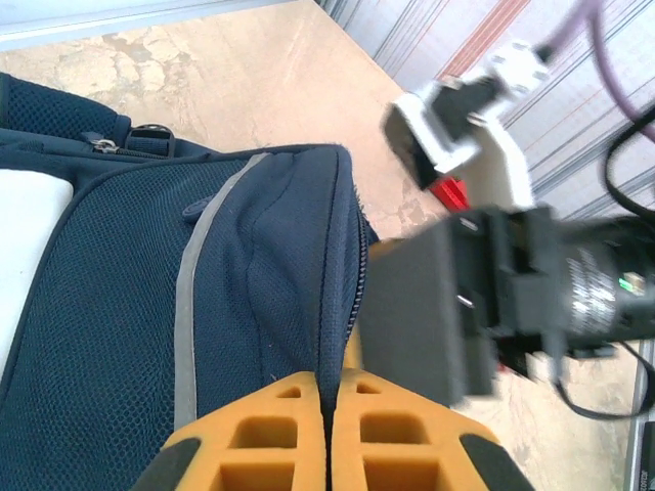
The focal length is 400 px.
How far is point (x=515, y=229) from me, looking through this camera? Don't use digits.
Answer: Fourteen centimetres.
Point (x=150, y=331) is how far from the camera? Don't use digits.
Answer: Eighteen centimetres.
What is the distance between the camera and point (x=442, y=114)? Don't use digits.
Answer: Seventeen centimetres.
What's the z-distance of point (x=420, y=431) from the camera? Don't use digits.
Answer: Seven centimetres.
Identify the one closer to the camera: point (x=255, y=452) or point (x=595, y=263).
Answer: Point (x=255, y=452).
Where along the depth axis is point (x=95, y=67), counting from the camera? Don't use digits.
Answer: Thirty-seven centimetres.
